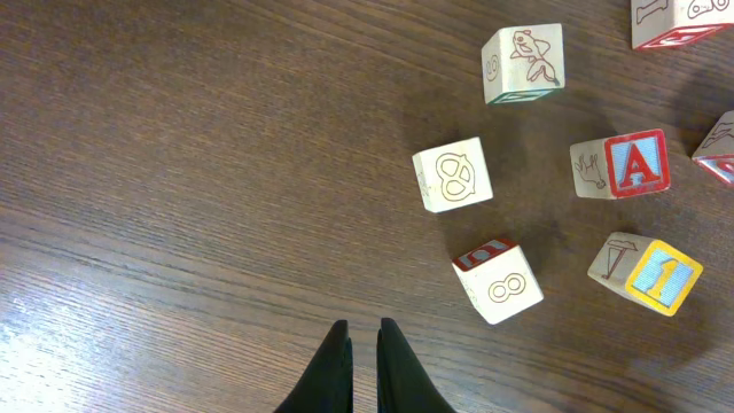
Relative to the camera, the point at (223, 293) sits at a depth of twenty-one centimetres.
The point at (146, 334) has a depth from the camera of twenty-one centimetres.
Measured from the camera, the point at (303, 327) is twenty-one centimetres away.
The depth at the point at (397, 84) is twenty-one centimetres.
In this image, the depth of the point at (487, 228) is roughly twenty-one centimetres.
The distance between the lens and the point at (49, 103) is twenty-one centimetres.
In this image, the depth of the point at (163, 51) is roughly twenty centimetres.
